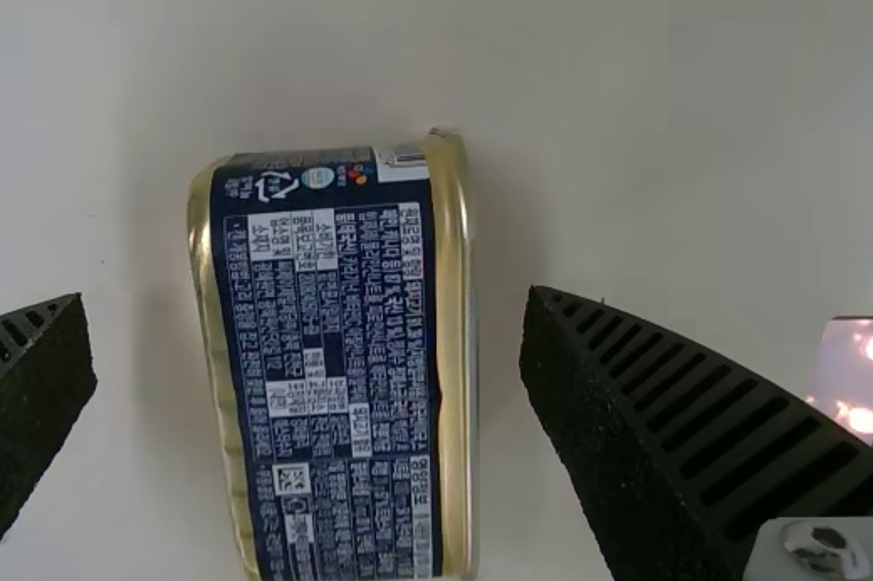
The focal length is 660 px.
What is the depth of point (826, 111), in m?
0.166
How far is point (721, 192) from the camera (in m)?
0.171
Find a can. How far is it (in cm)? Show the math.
Pixel: (333, 252)
Edges: (207, 361), (475, 353)
Apparent size = sqrt((475 - 207)^2 + (361 - 353)^2) = 268 px
True size ≈ 5.0 cm
Depth = focal length * true size / apparent size = 660 * 5.0 / 268 = 12.3 cm
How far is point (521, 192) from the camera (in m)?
0.167
